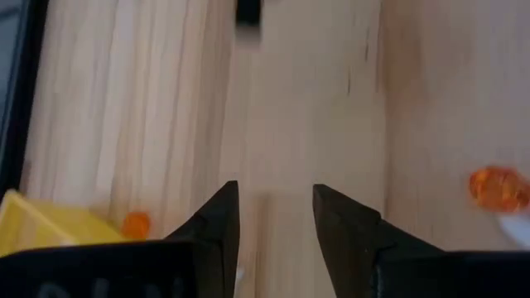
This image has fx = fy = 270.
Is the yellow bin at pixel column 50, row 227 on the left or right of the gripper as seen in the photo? left
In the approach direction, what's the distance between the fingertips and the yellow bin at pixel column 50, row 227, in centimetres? 5.6
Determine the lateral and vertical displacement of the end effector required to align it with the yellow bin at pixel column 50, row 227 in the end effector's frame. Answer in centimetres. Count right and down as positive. (-15.9, 5.6)
